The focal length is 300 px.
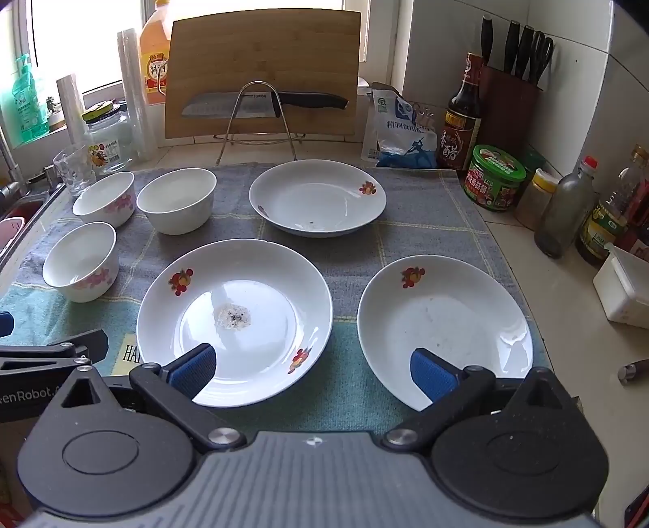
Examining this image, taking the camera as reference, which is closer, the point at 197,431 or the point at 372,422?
the point at 197,431

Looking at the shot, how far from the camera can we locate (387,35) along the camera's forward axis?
459 millimetres

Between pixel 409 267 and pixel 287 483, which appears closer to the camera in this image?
pixel 287 483

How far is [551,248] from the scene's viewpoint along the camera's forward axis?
0.35 meters

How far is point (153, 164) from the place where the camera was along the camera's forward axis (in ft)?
1.67

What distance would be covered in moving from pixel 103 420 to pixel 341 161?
0.52 meters

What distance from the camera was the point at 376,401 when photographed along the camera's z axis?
232 mm

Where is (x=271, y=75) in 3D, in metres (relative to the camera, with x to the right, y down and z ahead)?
(-0.072, -0.346, 0.422)

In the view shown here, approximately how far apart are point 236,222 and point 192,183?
0.09 meters

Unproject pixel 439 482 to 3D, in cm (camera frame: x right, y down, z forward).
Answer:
(2.2, 3.6, 4.1)

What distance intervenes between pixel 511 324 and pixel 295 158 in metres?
0.42

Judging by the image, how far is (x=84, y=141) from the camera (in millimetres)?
433

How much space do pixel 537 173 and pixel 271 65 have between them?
47.0 cm

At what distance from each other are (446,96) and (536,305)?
1.408 ft

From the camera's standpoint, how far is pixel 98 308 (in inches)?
11.04

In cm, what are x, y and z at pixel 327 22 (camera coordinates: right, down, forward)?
(2.2, -43.9, 37.7)

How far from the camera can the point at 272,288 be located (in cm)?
30.1

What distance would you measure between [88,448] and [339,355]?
0.23m

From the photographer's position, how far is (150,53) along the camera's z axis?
41.2 cm

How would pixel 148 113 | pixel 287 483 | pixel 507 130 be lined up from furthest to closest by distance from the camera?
pixel 148 113 > pixel 507 130 > pixel 287 483

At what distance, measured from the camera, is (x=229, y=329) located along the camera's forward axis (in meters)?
0.27

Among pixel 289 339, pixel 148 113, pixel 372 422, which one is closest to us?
pixel 372 422

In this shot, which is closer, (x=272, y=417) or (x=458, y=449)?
(x=458, y=449)
